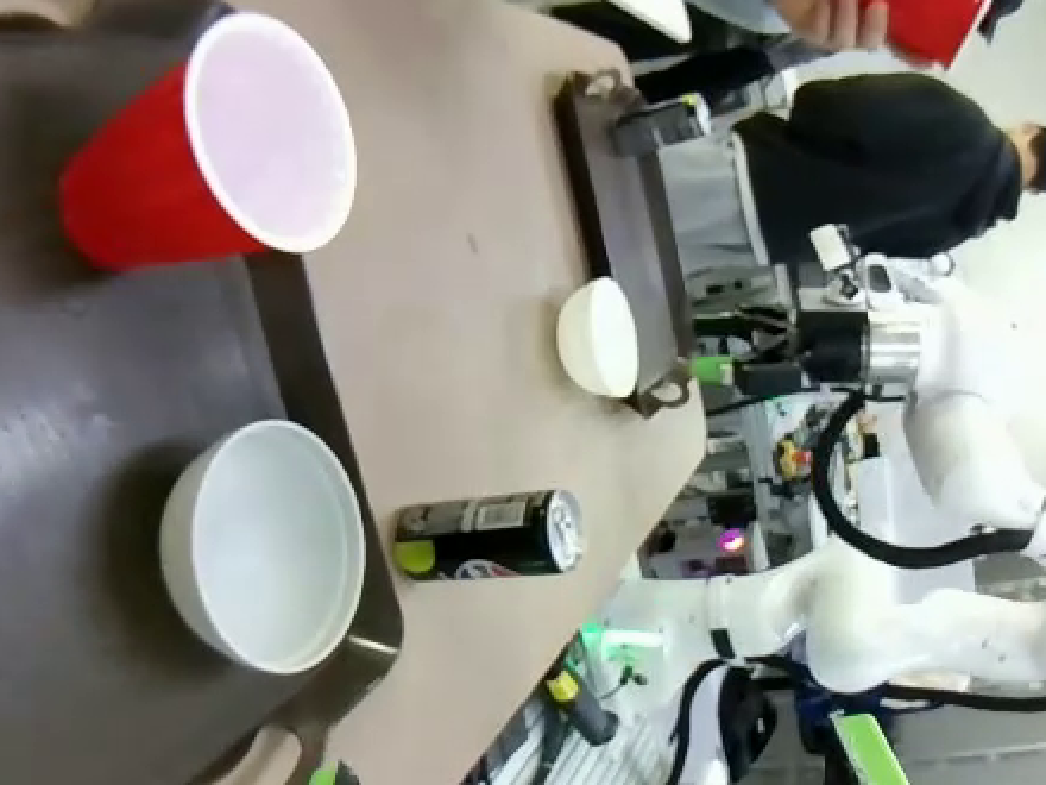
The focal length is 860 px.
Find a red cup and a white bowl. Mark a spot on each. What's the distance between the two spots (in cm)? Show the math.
Red cup: at (260, 115), depth ≈ 32.4 cm
White bowl: at (265, 550), depth ≈ 40.0 cm
Difference in the image plane ≈ 18.8 cm
Depth difference = 40.0 - 32.4 = 7.6 cm
Total distance = √(difference in the image plane² + depth difference²) = √(18.8² + 7.6²) = 20.3 cm
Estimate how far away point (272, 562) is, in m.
0.401
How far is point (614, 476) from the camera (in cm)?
89.1
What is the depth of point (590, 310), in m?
0.782
